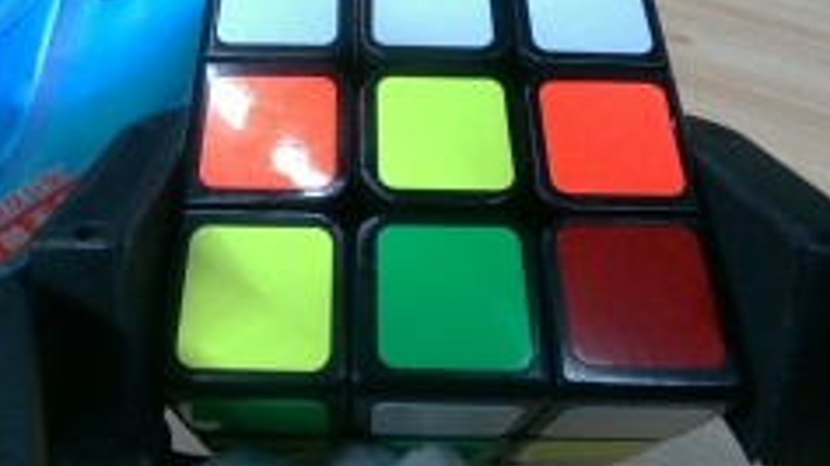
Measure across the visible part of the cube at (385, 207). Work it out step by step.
True size: about 4.9 cm
Opposite edges: (189, 200), (706, 219)
Apparent size = sqrt((706 - 189)^2 + (219 - 200)^2) = 517 px
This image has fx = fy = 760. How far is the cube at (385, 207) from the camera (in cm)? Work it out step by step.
Distance from the camera = focal length * true size / apparent size = 760 * 4.9 / 517 = 7.2 cm
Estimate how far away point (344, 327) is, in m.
0.065
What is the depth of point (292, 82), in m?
0.078
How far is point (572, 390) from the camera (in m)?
0.063
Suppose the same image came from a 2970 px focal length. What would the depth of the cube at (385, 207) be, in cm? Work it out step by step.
Distance from the camera = focal length * true size / apparent size = 2970 * 4.9 / 517 = 28.1 cm
